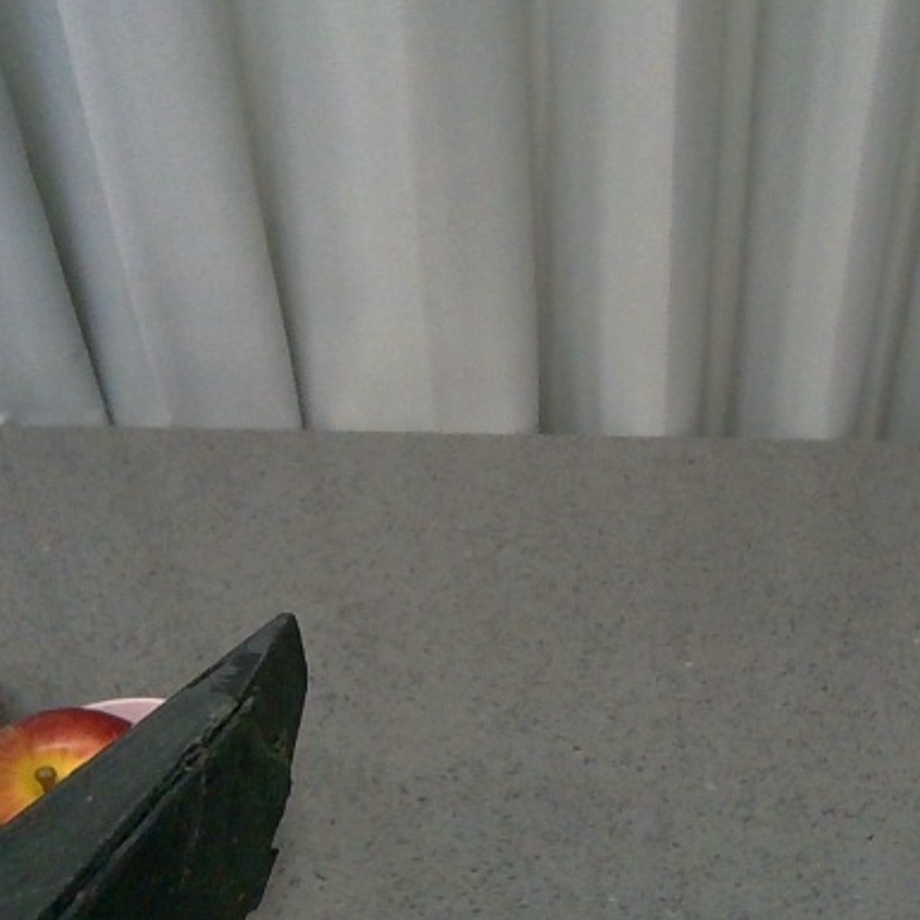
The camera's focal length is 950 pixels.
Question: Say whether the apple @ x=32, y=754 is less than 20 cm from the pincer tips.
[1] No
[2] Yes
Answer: 1

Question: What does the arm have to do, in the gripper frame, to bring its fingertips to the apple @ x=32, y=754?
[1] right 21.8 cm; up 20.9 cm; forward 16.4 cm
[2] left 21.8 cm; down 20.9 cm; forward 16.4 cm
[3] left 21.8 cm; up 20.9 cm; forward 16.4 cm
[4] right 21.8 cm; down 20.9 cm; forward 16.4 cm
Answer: 2

